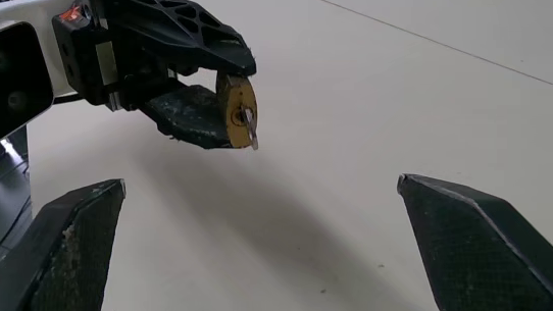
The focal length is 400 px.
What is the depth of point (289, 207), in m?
0.265
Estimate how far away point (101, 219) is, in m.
0.086
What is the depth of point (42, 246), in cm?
6.5
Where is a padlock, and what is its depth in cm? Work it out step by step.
Position in the image: (237, 111)
Endpoints: (230, 76), (249, 145)
Size in pixels = √((249 - 230)² + (145 - 76)²) = 72 px
Real size ≈ 2.6 cm
Depth = focal length · real size / size in pixels = 400 · 2.6 / 72 = 14.4 cm
